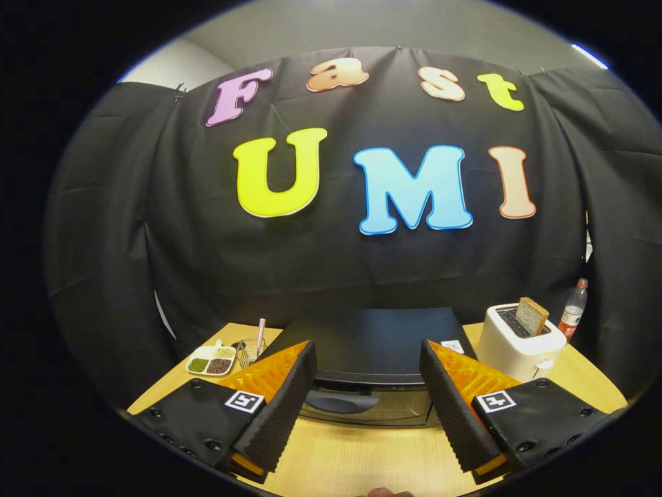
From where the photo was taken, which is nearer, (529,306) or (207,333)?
(529,306)

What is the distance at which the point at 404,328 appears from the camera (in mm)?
350

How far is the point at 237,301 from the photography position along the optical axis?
0.747 meters

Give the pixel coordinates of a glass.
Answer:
(247, 351)

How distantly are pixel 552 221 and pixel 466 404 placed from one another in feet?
3.012

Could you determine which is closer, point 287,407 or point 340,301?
point 287,407

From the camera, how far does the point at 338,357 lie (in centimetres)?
29.3

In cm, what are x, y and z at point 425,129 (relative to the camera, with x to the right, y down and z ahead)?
(28.6, -45.8, 60.0)

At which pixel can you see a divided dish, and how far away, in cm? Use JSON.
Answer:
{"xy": [211, 359], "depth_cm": 49.6}

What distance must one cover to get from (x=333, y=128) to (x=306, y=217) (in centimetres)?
35.2

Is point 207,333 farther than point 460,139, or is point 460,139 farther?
point 207,333

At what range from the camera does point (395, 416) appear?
251mm

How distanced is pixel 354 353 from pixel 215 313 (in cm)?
69.0

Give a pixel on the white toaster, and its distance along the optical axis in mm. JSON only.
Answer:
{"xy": [517, 342], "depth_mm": 256}

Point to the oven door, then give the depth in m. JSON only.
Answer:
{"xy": [367, 407], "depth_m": 0.204}

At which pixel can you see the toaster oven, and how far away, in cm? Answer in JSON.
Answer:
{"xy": [370, 362], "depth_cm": 27.0}

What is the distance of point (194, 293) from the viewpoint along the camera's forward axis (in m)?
0.758

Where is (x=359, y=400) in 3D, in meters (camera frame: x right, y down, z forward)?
(0.024, 0.211, 0.213)

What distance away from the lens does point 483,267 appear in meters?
0.629

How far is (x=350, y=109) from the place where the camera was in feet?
2.055

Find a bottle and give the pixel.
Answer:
(572, 308)

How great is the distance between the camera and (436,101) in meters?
0.575

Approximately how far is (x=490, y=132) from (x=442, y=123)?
0.194 metres
